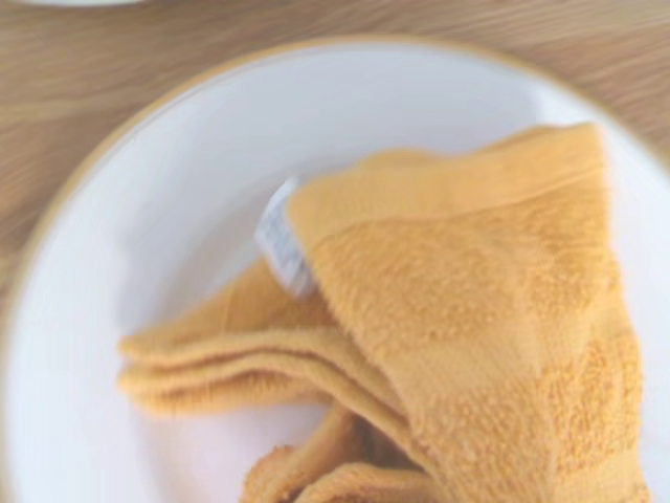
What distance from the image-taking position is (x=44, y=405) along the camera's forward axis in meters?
0.22

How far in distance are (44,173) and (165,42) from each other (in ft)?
0.23

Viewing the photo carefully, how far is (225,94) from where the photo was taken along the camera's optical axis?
23.7cm

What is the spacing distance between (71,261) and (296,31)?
0.13 metres

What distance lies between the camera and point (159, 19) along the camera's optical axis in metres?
0.26

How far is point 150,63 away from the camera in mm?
254

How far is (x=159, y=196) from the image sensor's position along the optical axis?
233 millimetres

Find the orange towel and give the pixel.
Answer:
(461, 335)

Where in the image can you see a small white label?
(280, 250)

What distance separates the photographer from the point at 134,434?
0.22 metres

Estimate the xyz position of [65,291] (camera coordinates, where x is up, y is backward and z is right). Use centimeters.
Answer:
(-1.3, -22.6, -9.9)

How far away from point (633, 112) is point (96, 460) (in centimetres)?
24.1

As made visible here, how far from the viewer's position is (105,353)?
224mm

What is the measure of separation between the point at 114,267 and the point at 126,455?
66mm

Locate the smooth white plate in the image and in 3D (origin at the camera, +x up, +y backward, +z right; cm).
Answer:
(137,209), at (1.7, -23.2, -7.6)

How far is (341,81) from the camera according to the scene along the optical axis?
0.784 feet

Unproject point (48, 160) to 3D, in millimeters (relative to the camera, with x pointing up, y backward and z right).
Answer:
(37, -245, -114)
